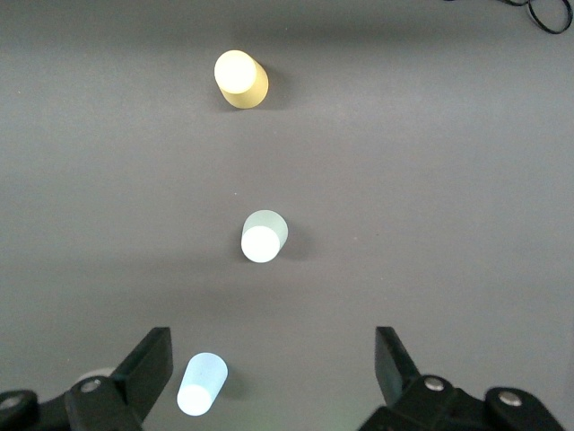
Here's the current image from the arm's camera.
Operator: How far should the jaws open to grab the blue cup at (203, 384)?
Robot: 68 mm
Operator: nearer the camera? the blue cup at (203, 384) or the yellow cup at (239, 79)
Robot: The yellow cup
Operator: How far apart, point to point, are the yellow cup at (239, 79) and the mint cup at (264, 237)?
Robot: 221 mm
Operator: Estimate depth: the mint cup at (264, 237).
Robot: 505 mm
